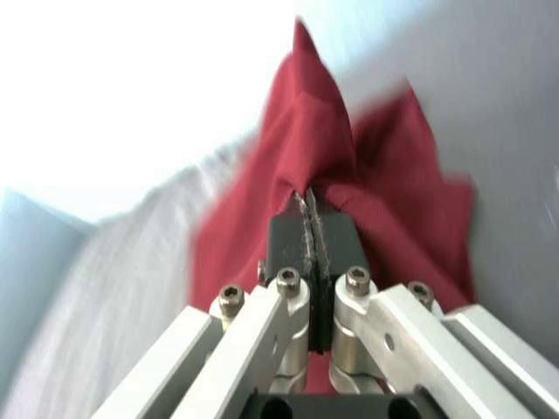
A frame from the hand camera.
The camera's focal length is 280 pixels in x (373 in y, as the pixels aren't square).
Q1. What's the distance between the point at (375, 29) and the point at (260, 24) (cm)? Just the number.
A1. 17.5

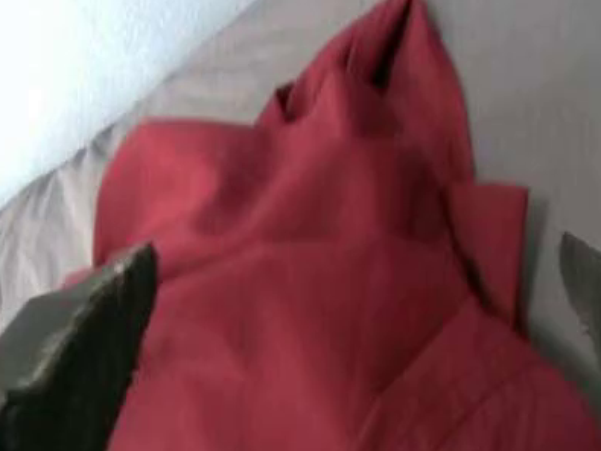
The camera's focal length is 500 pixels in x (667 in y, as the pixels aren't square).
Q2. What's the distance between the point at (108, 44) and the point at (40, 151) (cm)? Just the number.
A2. 19.7

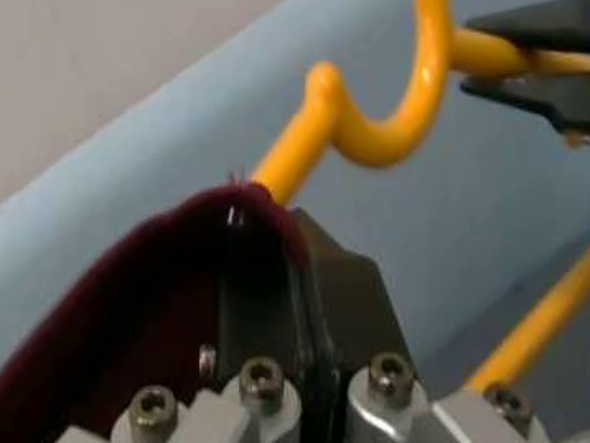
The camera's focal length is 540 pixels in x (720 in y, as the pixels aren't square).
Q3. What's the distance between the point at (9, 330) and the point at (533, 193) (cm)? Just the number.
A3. 64.8

